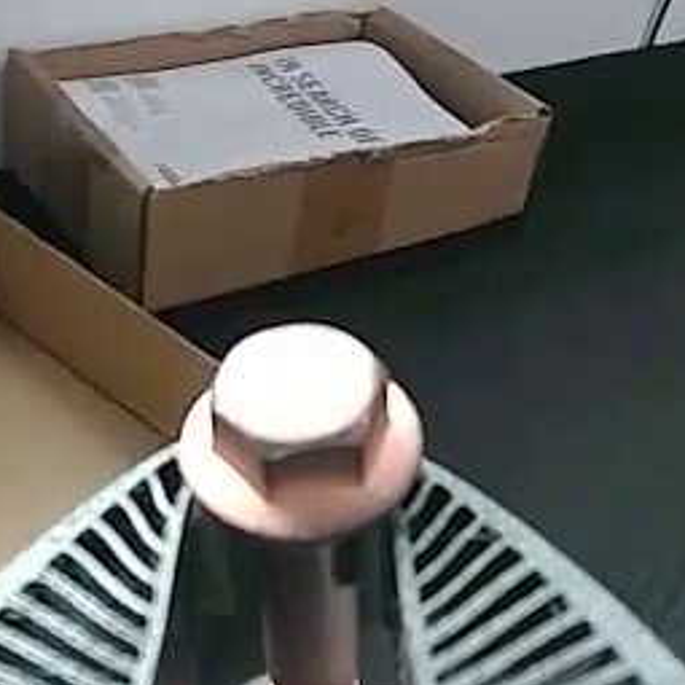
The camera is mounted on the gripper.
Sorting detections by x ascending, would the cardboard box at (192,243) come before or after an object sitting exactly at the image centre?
before
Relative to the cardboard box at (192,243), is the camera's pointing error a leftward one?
no
